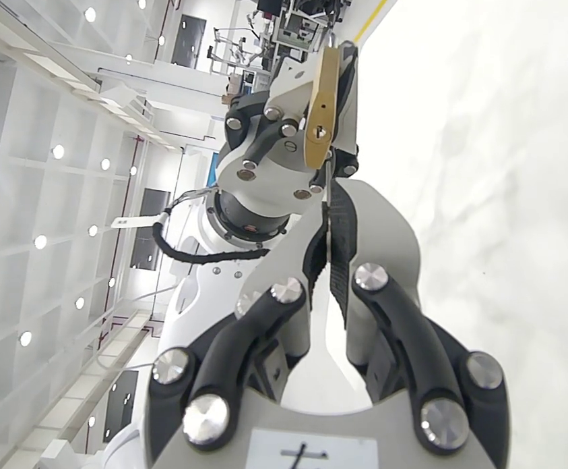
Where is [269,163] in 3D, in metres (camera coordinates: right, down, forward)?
(-0.008, -0.044, 0.196)

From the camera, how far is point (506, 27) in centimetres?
22.7

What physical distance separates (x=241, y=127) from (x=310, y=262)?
0.113 m

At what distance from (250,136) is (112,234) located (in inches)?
250.80

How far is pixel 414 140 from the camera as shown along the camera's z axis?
1.177 ft

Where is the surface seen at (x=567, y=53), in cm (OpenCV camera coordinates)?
(18.2, -11.4, 17.4)

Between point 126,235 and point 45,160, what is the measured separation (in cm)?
204.1

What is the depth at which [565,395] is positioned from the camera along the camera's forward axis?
171 millimetres

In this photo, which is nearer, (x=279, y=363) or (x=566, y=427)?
(x=279, y=363)

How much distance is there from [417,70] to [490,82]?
0.142 m

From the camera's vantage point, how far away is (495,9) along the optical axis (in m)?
0.238

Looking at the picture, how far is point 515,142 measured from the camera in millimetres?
216

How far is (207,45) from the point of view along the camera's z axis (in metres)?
5.491

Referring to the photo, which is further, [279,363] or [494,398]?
[279,363]

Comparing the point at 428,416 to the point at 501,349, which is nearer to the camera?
the point at 428,416

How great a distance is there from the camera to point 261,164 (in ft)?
0.650

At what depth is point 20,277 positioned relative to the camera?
396.5 cm
